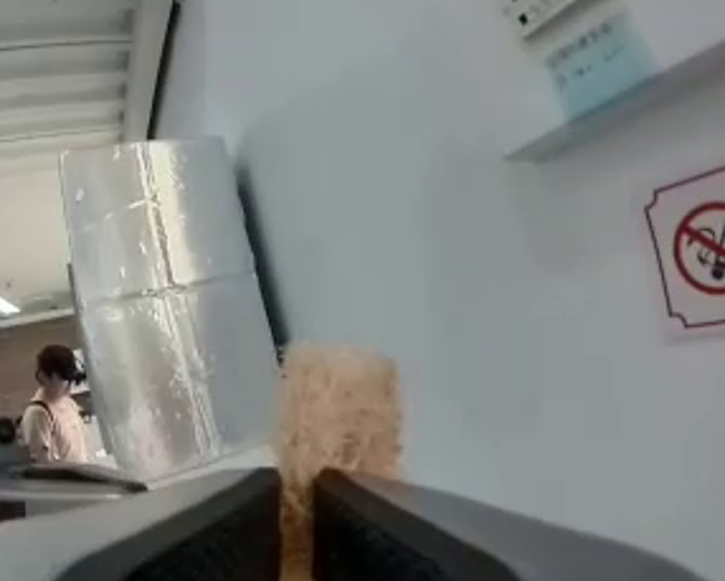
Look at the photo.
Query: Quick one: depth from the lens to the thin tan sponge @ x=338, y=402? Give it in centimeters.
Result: 10
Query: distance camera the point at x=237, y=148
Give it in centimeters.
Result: 86
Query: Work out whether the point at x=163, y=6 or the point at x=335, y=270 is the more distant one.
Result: point at x=163, y=6
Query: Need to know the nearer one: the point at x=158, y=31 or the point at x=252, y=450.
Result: point at x=252, y=450
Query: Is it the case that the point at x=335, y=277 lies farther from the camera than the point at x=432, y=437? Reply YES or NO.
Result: YES
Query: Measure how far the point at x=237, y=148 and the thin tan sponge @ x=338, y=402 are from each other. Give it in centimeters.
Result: 90
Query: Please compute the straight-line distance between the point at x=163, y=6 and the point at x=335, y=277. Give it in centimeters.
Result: 128
